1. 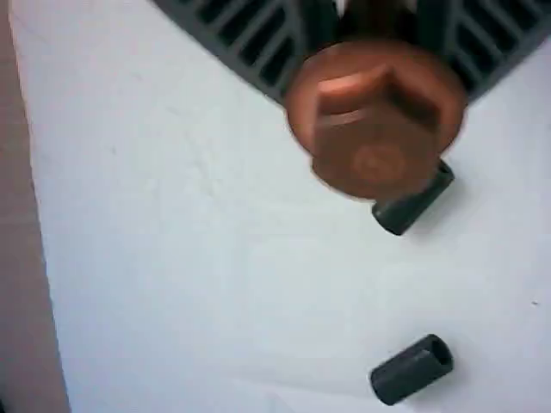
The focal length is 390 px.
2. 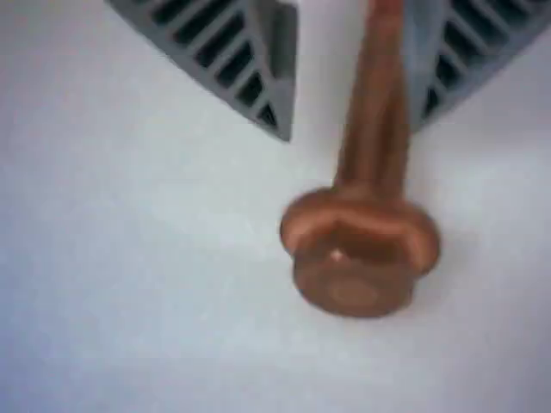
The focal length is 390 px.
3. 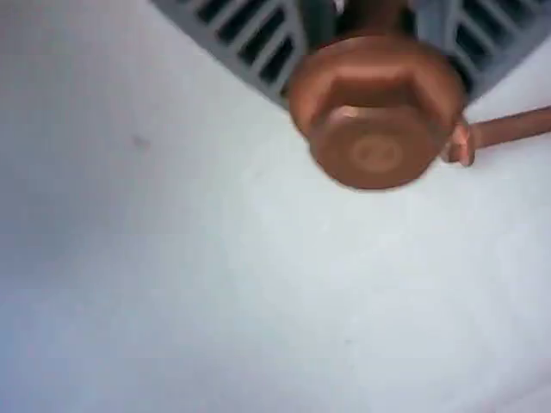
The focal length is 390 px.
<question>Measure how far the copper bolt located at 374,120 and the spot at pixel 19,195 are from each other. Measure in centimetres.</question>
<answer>32.6 cm</answer>
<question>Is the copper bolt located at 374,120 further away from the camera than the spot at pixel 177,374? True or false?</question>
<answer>False</answer>
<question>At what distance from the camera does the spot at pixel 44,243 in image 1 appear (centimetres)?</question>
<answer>28.3 cm</answer>
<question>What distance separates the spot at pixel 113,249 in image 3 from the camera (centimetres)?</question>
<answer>30.5 cm</answer>
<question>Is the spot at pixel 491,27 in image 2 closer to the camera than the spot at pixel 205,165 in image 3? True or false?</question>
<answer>True</answer>
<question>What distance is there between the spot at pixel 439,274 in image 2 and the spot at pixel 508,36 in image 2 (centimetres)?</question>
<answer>12.4 cm</answer>
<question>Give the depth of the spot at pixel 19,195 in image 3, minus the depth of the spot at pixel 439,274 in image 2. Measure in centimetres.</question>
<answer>14.8 cm</answer>
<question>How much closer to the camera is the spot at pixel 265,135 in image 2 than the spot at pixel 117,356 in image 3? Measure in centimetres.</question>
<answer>16.9 cm</answer>
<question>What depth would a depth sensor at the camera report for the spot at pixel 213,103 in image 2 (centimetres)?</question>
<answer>12.3 cm</answer>
